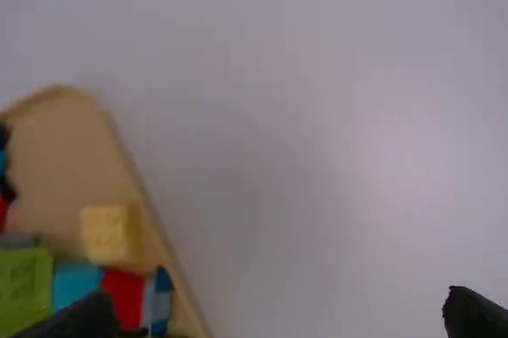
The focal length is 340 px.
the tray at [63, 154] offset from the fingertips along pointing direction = 17.4 cm
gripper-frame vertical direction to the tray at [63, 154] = down
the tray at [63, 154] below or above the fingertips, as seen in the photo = above
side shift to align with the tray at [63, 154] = left: 16.7 cm
